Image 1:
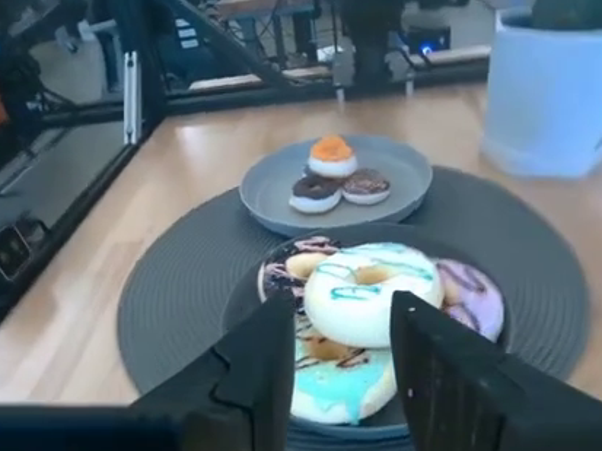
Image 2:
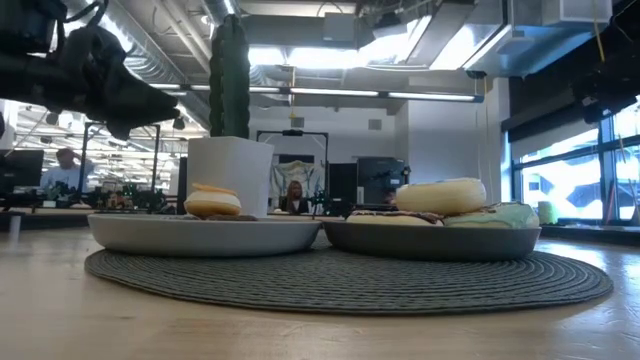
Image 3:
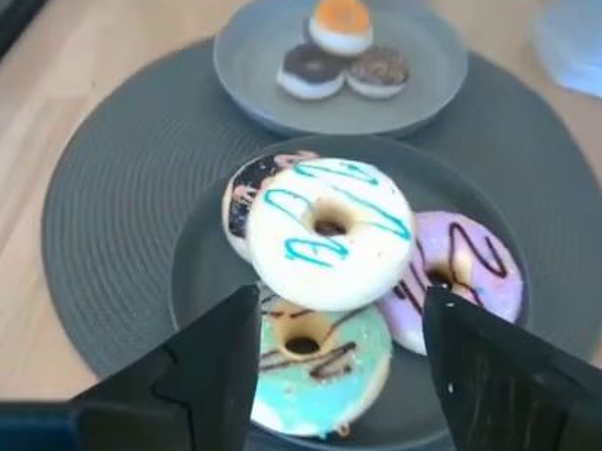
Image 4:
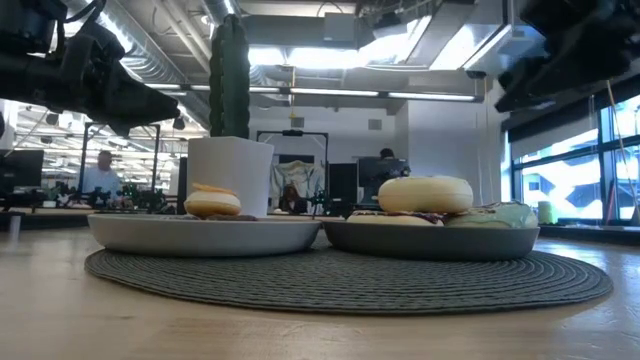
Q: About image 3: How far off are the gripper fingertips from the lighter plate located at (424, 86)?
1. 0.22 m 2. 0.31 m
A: 2
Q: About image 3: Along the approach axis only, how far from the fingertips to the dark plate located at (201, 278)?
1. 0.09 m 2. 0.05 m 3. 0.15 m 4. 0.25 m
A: 3
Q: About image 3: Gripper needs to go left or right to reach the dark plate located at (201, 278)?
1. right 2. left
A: 2
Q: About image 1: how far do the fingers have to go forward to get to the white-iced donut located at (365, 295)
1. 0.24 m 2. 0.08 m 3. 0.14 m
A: 3
